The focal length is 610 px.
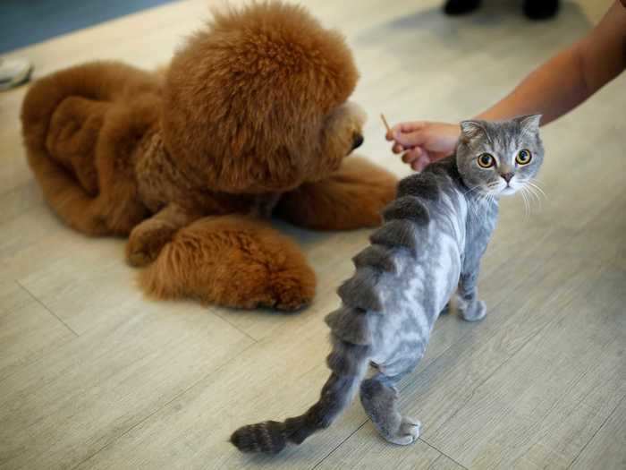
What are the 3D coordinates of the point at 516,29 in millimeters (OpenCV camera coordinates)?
(682, -686, 2031)

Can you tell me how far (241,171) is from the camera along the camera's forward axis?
107 centimetres

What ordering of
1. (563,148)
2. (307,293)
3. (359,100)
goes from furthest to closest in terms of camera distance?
(359,100), (563,148), (307,293)

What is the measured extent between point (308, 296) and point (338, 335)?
33 centimetres

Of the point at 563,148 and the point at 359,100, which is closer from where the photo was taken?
the point at 563,148

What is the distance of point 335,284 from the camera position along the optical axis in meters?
1.18

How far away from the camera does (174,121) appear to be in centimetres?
108

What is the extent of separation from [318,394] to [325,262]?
339mm

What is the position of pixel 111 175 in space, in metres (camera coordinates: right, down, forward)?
(-0.41, -0.12, 1.23)

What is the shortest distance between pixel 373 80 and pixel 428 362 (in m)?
1.08

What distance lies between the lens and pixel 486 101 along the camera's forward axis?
1.68 meters

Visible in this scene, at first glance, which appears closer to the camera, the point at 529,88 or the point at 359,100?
the point at 529,88

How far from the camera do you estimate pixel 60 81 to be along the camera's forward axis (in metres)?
1.37

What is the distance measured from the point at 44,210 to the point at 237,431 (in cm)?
87

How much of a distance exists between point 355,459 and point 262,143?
1.74 feet

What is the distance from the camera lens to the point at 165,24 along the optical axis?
2334mm

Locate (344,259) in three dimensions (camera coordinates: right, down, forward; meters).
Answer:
(0.07, 0.05, 1.24)

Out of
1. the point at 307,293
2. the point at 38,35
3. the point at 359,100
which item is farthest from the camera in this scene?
the point at 38,35

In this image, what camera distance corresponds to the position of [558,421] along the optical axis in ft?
2.94

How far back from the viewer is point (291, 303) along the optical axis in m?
1.09

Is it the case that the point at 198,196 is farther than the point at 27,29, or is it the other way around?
the point at 27,29

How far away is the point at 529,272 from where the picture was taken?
1.16 metres

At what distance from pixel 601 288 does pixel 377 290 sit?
1.86ft
